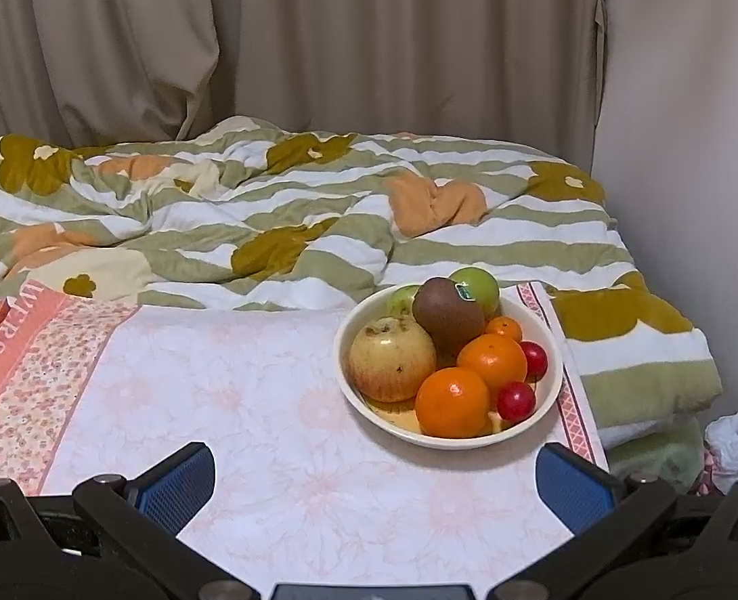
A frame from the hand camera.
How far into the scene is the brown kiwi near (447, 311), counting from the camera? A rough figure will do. 41 centimeters
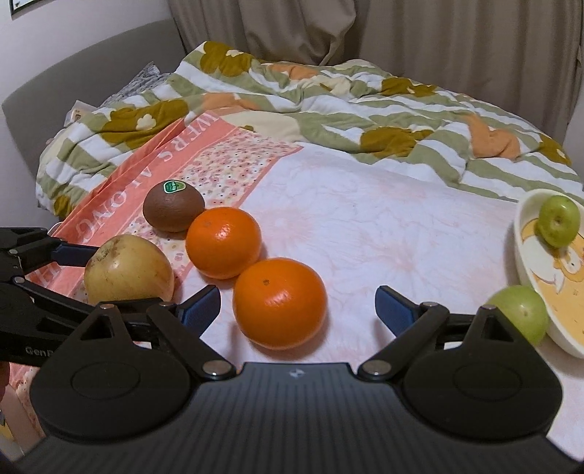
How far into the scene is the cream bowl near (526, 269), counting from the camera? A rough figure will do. 15 centimeters
